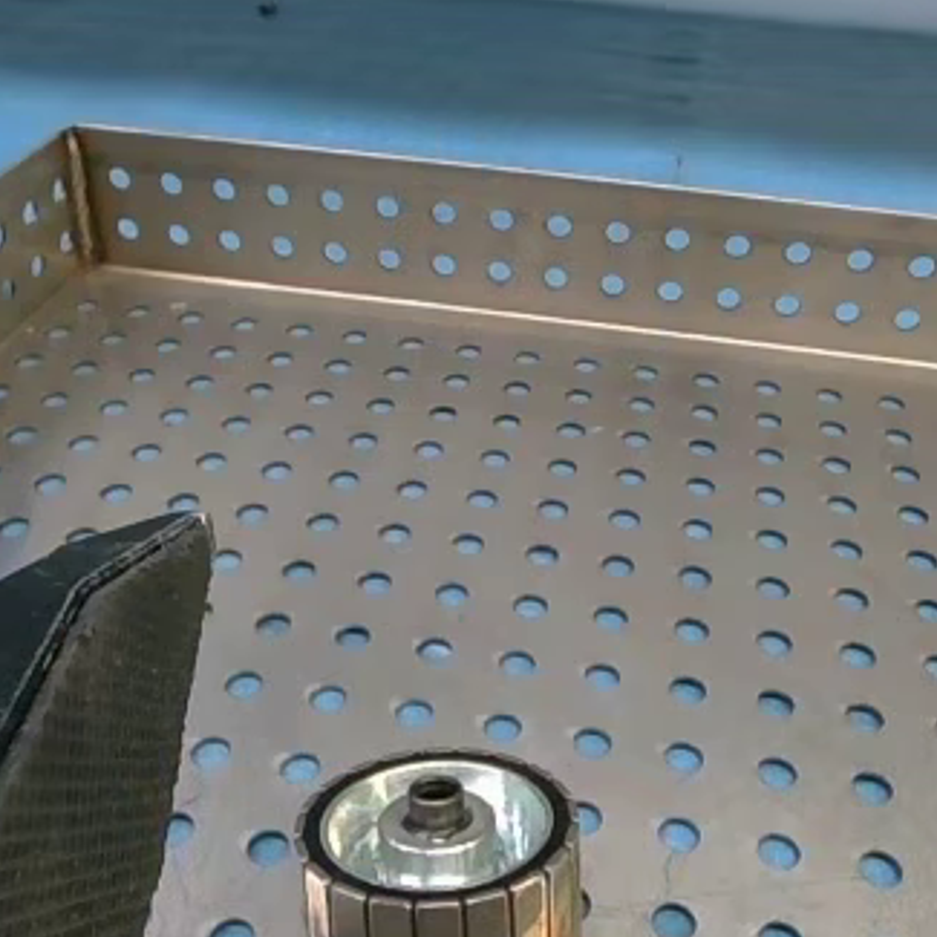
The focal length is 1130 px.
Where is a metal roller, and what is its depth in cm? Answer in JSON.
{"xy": [439, 854], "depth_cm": 14.2}
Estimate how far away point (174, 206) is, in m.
0.318
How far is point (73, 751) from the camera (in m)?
0.070
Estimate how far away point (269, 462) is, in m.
0.251
